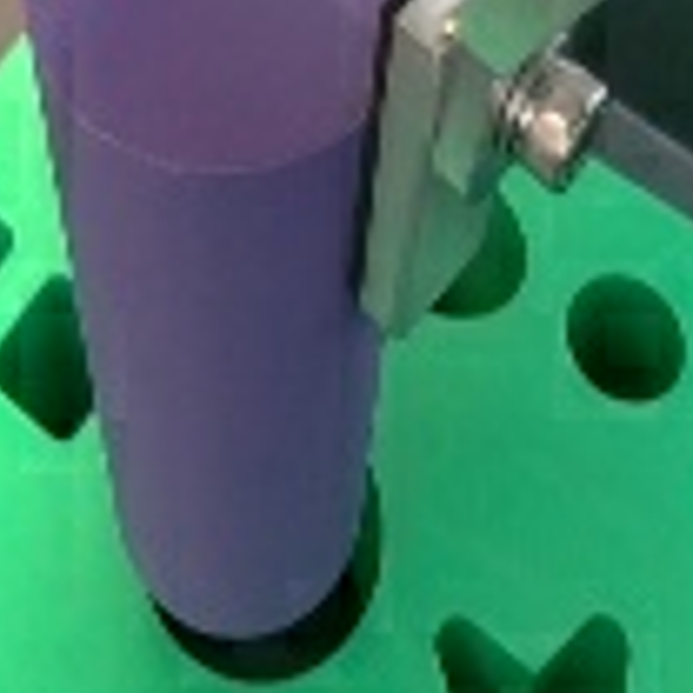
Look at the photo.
Q1. Find the distance between point x=303, y=316 and point x=116, y=463.
A: 54 mm
B: 29 mm
C: 16 mm
A1. A

Q2. How far does the camera sit from point x=149, y=176?
A: 115 mm
B: 359 mm
C: 65 mm
D: 203 mm
A2. A

Q3. which one is more distant point x=323, y=436 or point x=649, y=203
A: point x=649, y=203
B: point x=323, y=436
A3. A

Q4. How far into the scene is point x=116, y=463, counting from the camera?
A: 102 mm
B: 173 mm
A4. B

Q5. What's the depth of point x=329, y=243 in this frame?
A: 310 mm
B: 199 mm
C: 128 mm
A5. C

Q6. How far is point x=303, y=316 from me, looking through this camera?
A: 258 mm
B: 134 mm
A6. B

Q7. Estimate the distance between the camera and point x=109, y=23.
A: 120 mm
B: 70 mm
C: 205 mm
A7. A

Q8. Estimate how far point x=109, y=23 lies from point x=323, y=436 in the physical scene.
A: 28 mm
B: 59 mm
A8. B

